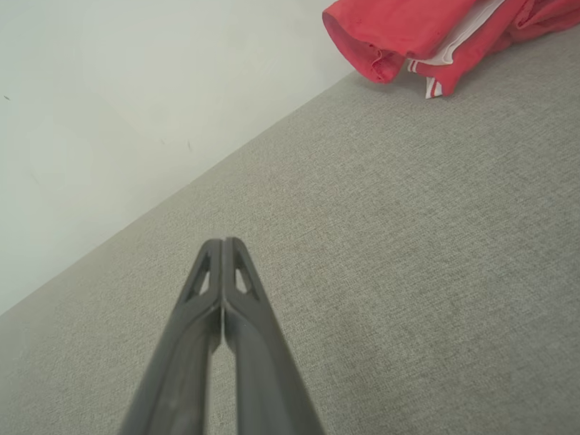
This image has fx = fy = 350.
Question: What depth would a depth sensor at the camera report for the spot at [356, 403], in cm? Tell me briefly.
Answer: Depth: 16.3 cm.

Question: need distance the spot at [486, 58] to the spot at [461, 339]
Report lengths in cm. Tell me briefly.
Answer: It's about 24.4 cm.

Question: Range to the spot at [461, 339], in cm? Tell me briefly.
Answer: Around 16.4 cm.

